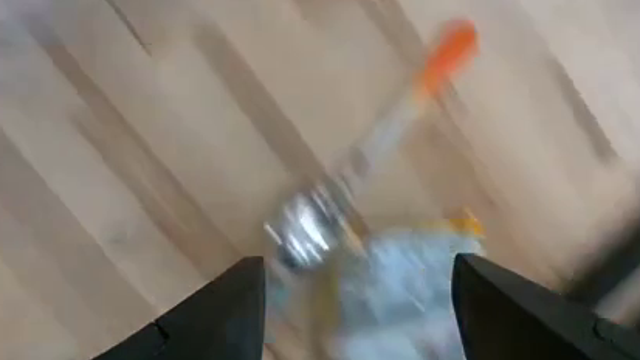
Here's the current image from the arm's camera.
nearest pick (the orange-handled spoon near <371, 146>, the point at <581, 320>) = point at <581, 320>
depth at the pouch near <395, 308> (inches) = 12.8
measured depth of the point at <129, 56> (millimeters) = 291
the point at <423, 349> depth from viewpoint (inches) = 13.0
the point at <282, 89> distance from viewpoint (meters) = 0.309
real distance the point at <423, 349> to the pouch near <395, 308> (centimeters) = 3.6
